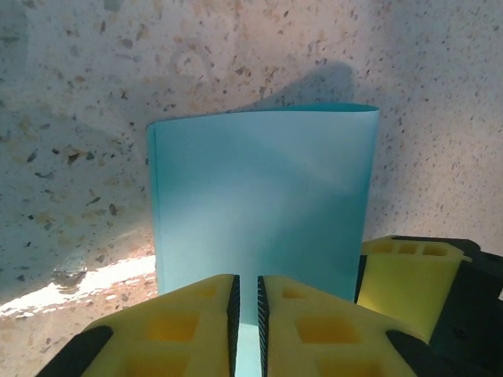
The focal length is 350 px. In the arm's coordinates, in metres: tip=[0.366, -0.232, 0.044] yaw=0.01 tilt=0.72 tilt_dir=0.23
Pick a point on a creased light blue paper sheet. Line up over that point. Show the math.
Creased light blue paper sheet: at (260, 192)
Going straight down, the gripper lands at: (191, 244)
Error right in the image ≈ 0.024 m
Error up in the image ≈ 0.014 m
Image right, in the arm's axes = (cos(yaw), sin(yaw)) = (cos(0.01), sin(0.01)) = (1.000, 0.010)
Image up, in the arm's axes = (-sin(yaw), cos(yaw)) = (-0.010, 1.000)
Move = error right * image right + error up * image up = 0.024 * (1.000, 0.010) + 0.014 * (-0.010, 1.000) = (0.024, 0.014) m
Target = tip + move = (0.366, -0.232) + (0.024, 0.014) = (0.390, -0.218) m
Length of the move = sqrt(0.024^2 + 0.014^2) = 0.028 m
Already lined up (within 0.02 m)? 0.028 >= 0.02, so no
